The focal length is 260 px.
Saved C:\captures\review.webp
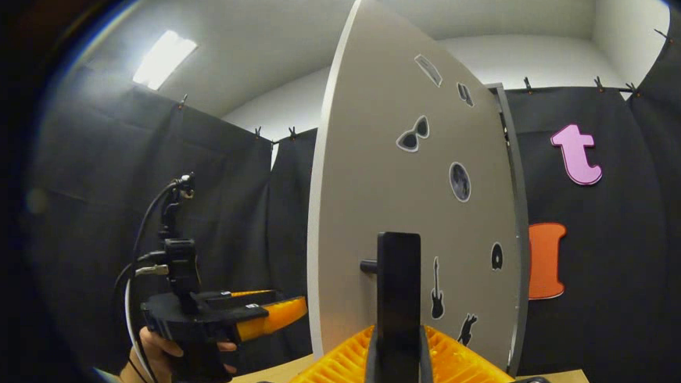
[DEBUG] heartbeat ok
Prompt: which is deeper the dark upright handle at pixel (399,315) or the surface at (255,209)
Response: The surface at (255,209), I'd say.

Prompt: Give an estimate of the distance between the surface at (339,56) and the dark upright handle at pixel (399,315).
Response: Straight line: 20.7 centimetres.

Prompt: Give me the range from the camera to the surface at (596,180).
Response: I'd estimate 48.2 centimetres.

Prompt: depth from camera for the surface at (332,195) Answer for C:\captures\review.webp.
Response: Around 14.8 centimetres.

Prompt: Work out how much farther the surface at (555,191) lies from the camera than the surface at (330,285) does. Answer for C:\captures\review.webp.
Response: Estimated 45.1 centimetres.

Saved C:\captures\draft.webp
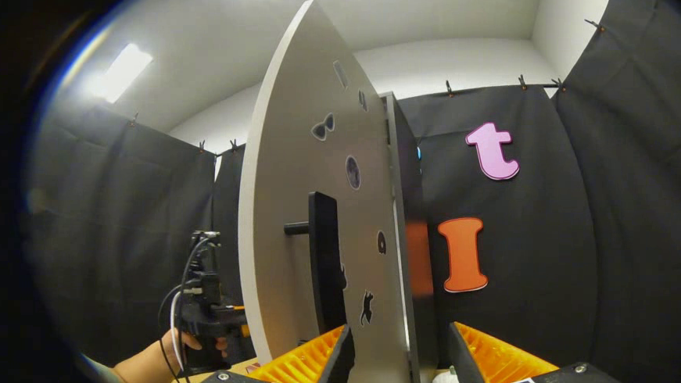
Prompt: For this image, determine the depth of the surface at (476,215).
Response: Approximately 73.3 centimetres.

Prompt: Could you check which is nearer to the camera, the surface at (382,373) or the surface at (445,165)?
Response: The surface at (382,373) is the nearer one.

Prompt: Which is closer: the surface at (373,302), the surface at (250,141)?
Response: Going with the surface at (250,141).

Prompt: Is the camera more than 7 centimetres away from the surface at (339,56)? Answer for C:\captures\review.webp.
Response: Yes

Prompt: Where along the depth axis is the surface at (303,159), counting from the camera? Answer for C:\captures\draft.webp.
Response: I'd estimate 19.3 centimetres.

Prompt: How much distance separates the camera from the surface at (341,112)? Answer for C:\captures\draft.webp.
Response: I'd say 28.3 centimetres.

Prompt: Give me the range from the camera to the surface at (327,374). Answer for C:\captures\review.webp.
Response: That's 7.7 centimetres.

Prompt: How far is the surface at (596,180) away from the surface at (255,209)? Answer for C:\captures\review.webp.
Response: They're about 136.0 centimetres apart.

